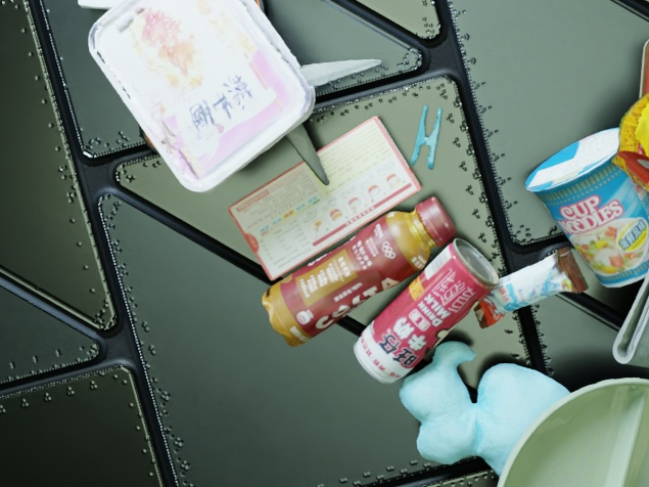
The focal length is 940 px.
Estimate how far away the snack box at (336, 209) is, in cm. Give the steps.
Endpoints: (248, 246), (400, 150)
Actual span ≈ 15.8 cm
Span in pixels = √((400 - 248)² + (246 - 150)²) = 180 px
Depth = focal length · actual span / span in pixels = 940 · 15.8 / 180 = 82.5 cm
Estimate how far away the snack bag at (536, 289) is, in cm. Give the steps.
Endpoints: (474, 307), (579, 268)
Actual span ≈ 9.8 cm
Span in pixels = √((579 - 474)² + (307 - 268)²) = 112 px
Depth = focal length · actual span / span in pixels = 940 · 9.8 / 112 = 82.2 cm
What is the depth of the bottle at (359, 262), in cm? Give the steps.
Endpoints: (271, 325), (447, 213)
Actual span ≈ 18.2 cm
Span in pixels = √((447 - 271)² + (325 - 213)²) = 209 px
Depth = focal length · actual span / span in pixels = 940 · 18.2 / 209 = 81.9 cm
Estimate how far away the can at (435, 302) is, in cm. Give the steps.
Endpoints: (482, 253), (365, 371)
Actual span ≈ 14.3 cm
Span in pixels = √((482 - 365)² + (371 - 253)²) = 166 px
Depth = focal length · actual span / span in pixels = 940 · 14.3 / 166 = 81.0 cm
